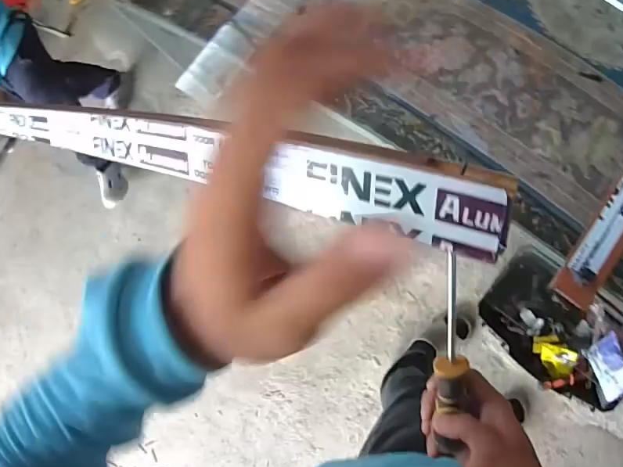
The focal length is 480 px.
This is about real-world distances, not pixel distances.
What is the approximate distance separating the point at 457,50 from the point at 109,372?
766 mm

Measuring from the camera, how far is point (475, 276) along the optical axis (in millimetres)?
1383

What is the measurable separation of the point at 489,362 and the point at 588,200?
79.2 cm

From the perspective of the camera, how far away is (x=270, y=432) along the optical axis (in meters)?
1.543

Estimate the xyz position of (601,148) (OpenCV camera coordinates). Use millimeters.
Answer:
(459, -145, 665)

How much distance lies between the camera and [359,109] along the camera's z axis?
808mm

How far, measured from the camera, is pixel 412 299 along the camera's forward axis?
143.2 cm

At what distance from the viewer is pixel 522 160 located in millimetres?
700

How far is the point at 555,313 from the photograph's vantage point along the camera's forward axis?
3.969ft

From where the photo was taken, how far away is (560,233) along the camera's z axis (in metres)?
0.662

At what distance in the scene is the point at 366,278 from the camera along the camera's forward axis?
0.498 ft

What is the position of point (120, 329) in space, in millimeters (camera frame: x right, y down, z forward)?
(-92, 44, 215)

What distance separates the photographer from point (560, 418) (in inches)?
49.38

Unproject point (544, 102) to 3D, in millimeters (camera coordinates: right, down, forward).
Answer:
(379, -226, 713)

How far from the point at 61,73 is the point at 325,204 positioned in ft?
5.773
